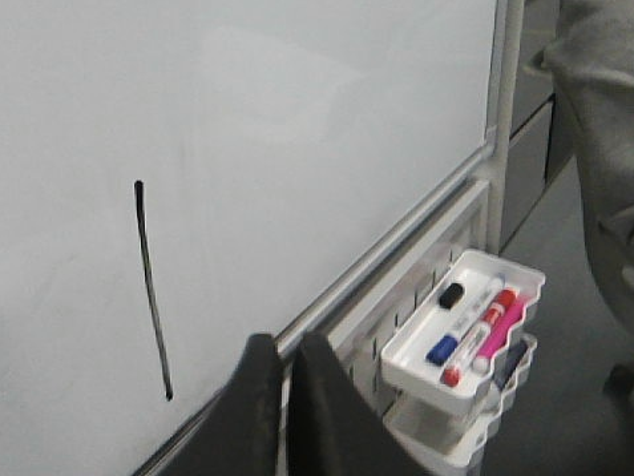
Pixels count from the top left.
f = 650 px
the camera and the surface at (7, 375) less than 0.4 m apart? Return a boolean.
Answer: True
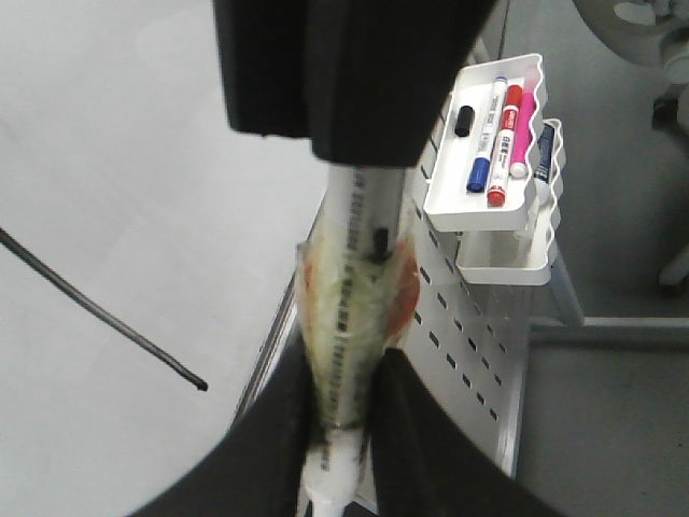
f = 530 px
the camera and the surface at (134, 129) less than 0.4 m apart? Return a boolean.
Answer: True
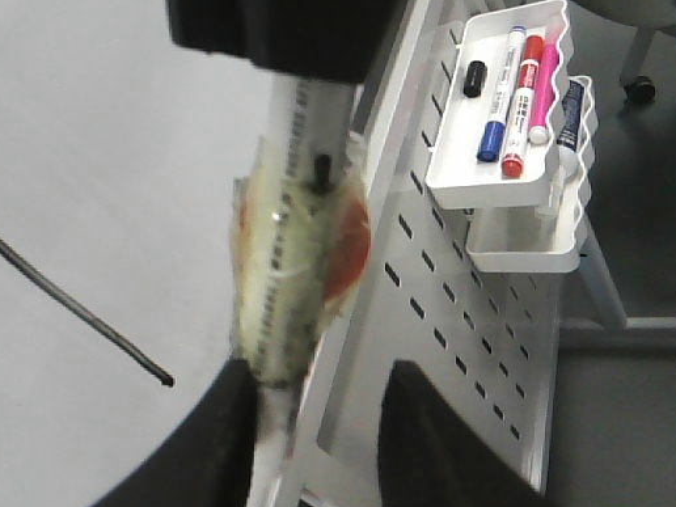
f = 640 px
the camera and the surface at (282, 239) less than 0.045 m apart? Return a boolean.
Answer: False
